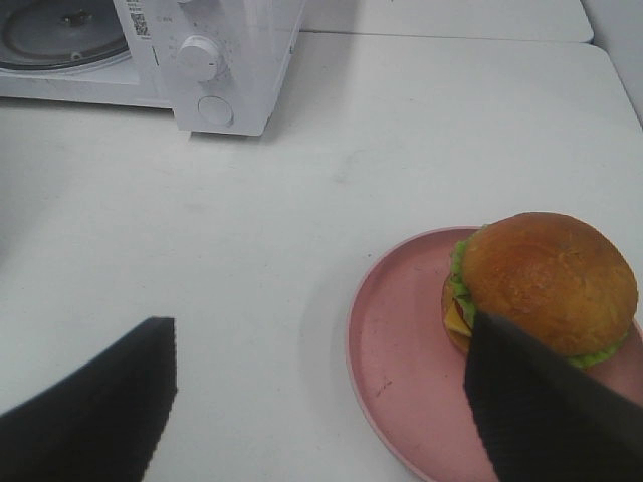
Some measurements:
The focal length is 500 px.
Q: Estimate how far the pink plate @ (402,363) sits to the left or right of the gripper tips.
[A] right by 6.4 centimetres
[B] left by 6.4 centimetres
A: [A] right by 6.4 centimetres
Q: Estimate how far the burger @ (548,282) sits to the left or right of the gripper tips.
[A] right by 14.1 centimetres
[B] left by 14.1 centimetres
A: [A] right by 14.1 centimetres
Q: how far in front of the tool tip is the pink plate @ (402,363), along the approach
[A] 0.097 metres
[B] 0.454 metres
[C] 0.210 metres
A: [C] 0.210 metres
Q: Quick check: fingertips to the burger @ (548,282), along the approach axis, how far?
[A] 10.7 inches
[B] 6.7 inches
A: [B] 6.7 inches
